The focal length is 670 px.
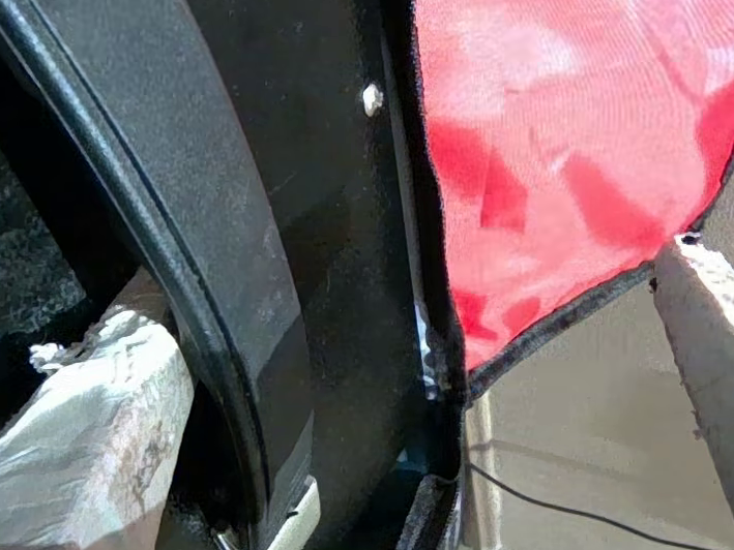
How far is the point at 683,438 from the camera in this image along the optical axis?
51.1cm

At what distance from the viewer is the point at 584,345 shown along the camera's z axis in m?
0.515

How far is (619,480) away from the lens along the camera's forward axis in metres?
0.594

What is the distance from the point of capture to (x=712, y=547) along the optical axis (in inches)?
22.35

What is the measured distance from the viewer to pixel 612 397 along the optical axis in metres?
0.531
